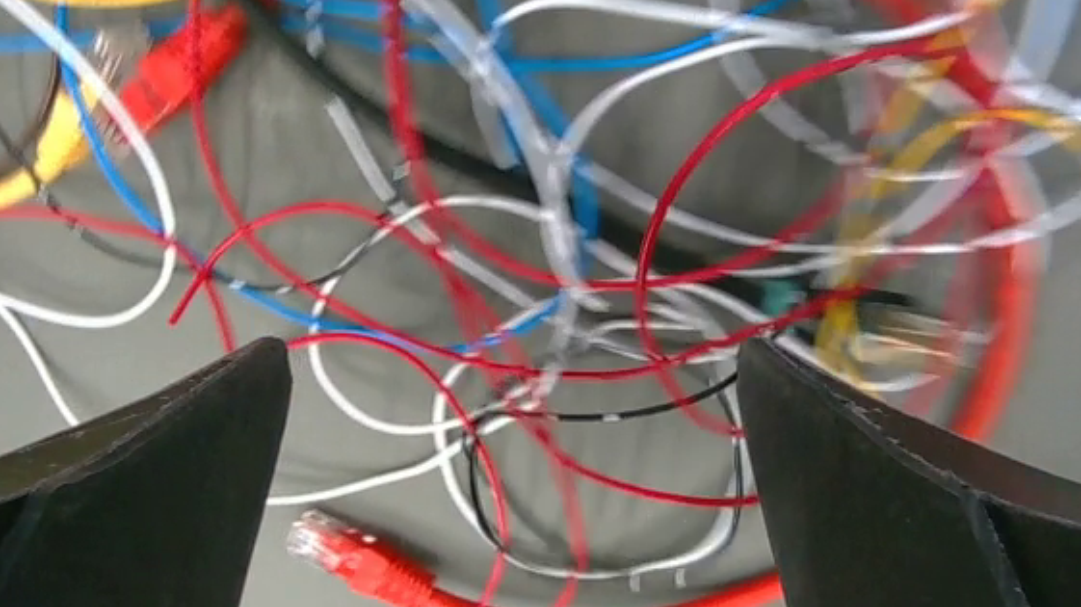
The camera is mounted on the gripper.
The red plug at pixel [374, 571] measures 1.5 centimetres across.
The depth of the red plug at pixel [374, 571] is 20.9 centimetres.
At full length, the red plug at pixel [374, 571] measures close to 4.6 centimetres.
